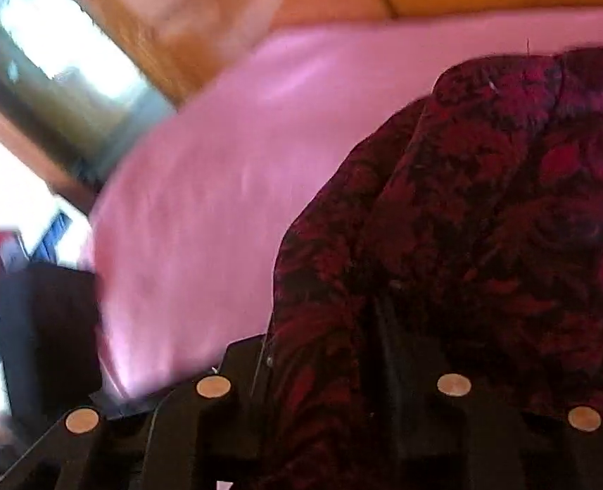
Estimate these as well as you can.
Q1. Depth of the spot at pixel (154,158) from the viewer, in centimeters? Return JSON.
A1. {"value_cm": 71.0}

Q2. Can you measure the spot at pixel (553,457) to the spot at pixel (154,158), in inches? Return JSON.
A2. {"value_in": 28.9}

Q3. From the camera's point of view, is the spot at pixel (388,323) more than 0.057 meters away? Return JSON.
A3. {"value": true}

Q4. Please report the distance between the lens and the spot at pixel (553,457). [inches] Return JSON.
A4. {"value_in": 2.7}

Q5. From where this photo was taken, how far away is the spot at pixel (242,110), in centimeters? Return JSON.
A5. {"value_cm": 61.3}

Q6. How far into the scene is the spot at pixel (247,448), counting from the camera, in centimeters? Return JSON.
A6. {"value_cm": 7.8}

